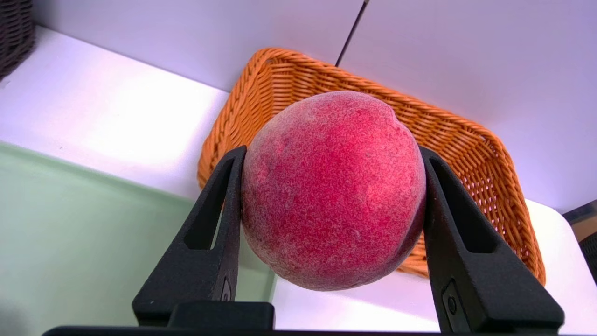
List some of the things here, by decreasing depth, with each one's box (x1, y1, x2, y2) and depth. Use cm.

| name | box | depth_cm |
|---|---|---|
| orange wicker basket | [197, 48, 545, 285] | 32.3 |
| light green tray | [0, 142, 275, 336] | 23.8 |

